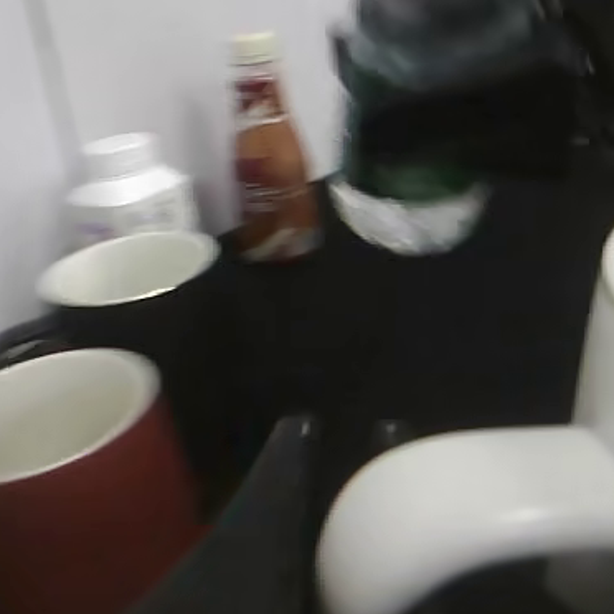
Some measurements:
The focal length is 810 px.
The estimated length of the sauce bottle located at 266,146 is 16 centimetres.
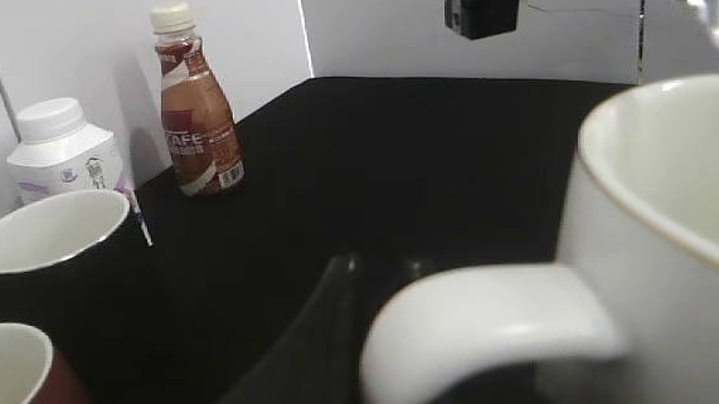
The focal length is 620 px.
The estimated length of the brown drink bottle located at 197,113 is 16 centimetres.
